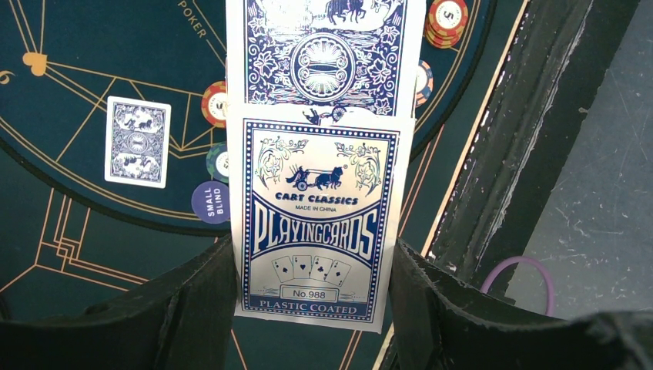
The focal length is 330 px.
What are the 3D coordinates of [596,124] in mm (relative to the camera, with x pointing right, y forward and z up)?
(304, 376, 73)

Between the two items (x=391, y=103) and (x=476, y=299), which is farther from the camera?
(x=391, y=103)

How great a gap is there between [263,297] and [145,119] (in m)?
0.329

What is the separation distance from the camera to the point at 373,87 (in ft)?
0.366

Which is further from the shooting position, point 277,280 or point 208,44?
point 208,44

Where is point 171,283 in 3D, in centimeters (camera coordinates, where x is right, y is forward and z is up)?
(-4.4, 8.9, -2.6)

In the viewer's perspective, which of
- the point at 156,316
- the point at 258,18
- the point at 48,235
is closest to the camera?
the point at 156,316

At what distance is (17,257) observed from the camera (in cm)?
35.9

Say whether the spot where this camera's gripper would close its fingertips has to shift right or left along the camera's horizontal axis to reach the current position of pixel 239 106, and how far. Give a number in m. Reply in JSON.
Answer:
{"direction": "left", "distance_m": 0.023}

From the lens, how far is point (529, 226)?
391mm

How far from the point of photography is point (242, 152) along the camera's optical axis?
0.379 feet

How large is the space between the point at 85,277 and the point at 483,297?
433mm

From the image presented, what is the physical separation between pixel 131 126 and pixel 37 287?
8.46 inches

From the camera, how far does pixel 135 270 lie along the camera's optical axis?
37.1 cm

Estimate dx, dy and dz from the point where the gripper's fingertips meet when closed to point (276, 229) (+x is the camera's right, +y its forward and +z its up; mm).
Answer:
(-13, -25, 9)

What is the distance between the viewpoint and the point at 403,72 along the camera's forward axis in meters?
0.111

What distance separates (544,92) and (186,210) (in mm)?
418

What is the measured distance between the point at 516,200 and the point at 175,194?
1.270 ft

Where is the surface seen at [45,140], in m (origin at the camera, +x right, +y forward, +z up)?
(-0.296, 0.338, 0.048)

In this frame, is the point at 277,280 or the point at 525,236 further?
the point at 525,236

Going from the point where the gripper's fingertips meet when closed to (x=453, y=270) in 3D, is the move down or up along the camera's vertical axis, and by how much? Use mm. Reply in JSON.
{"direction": "down", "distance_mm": 75}

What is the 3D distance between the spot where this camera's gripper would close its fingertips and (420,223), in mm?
264

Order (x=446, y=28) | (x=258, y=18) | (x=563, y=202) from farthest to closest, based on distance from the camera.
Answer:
(x=563, y=202) → (x=446, y=28) → (x=258, y=18)

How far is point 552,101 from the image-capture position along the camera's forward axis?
0.370 meters

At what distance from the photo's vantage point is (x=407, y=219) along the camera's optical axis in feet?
1.262

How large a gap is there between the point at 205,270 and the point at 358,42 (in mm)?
87

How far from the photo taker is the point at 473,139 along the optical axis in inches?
14.74
